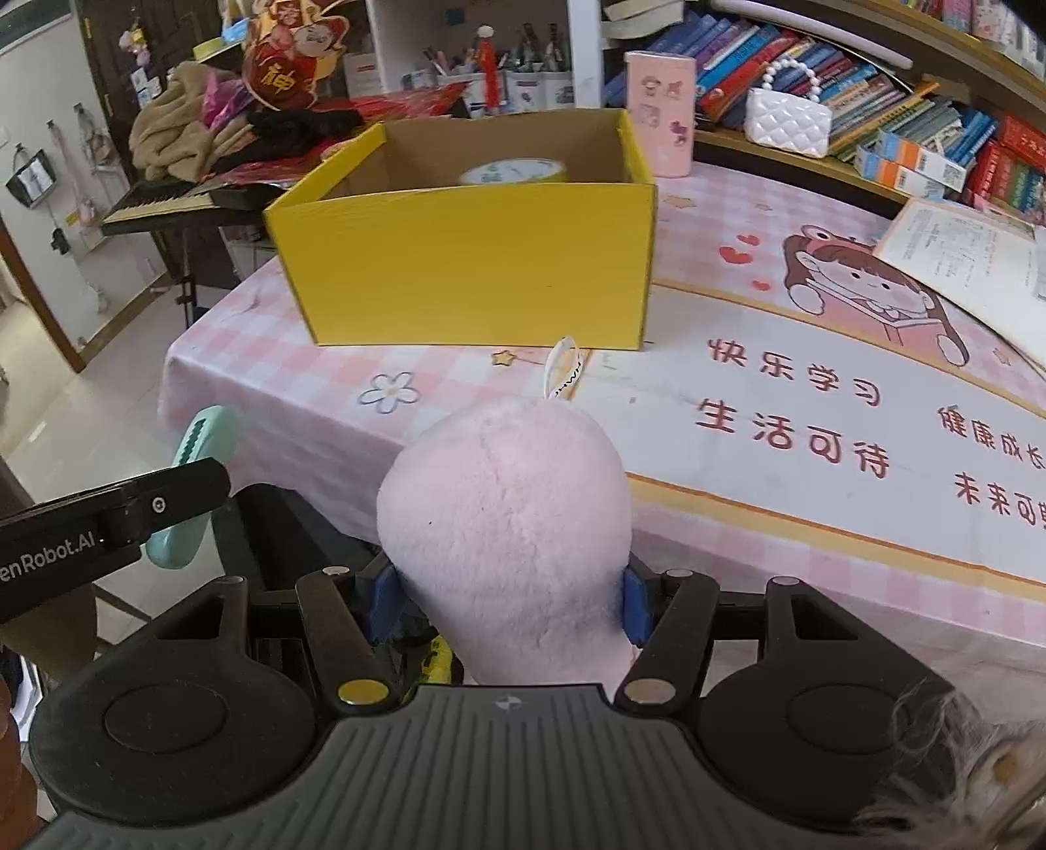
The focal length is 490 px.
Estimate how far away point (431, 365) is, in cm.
32.2
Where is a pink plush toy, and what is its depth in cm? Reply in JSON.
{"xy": [506, 512], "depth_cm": 10.5}
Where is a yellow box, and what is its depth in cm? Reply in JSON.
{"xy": [393, 255], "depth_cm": 28.0}
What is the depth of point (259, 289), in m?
0.42
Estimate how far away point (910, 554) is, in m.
0.20
